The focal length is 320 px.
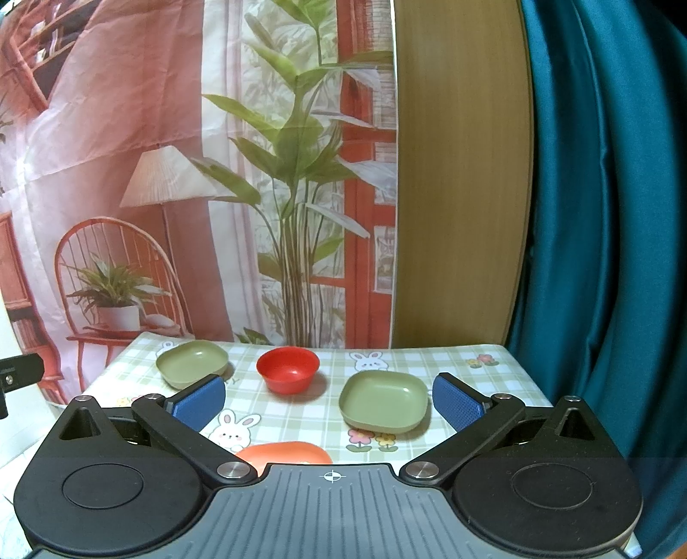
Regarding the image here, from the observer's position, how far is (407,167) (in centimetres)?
61.1

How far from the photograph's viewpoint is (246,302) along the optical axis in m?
0.75

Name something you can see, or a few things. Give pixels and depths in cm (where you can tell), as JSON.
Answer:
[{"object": "teal curtain", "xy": [601, 215]}, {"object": "red bowl", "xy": [288, 369], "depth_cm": 62.4}, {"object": "green plates", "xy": [192, 361], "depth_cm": 65.7}, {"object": "orange-red dish", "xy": [284, 454], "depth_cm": 41.0}, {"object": "wooden panel", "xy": [460, 194], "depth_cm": 62.5}]

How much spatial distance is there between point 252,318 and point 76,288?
0.54m

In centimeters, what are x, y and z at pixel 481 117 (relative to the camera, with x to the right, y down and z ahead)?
(32.2, -38.0, 54.3)

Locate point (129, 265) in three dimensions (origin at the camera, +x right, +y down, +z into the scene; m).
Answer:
(-0.496, -0.081, 0.689)

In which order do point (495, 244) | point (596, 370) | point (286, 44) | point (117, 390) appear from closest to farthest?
1. point (596, 370)
2. point (286, 44)
3. point (117, 390)
4. point (495, 244)

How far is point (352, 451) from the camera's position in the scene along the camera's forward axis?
44.3 centimetres

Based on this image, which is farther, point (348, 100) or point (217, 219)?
point (217, 219)

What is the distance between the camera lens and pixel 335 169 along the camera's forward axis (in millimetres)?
604

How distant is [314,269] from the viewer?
2.300ft

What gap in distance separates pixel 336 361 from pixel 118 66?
85.7 centimetres

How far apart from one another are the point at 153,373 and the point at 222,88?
24.24 inches

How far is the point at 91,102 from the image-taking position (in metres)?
0.49

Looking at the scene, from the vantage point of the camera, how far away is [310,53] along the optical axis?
498mm

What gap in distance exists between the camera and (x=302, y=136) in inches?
22.60

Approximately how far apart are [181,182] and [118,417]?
0.65 m

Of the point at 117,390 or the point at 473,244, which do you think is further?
the point at 473,244
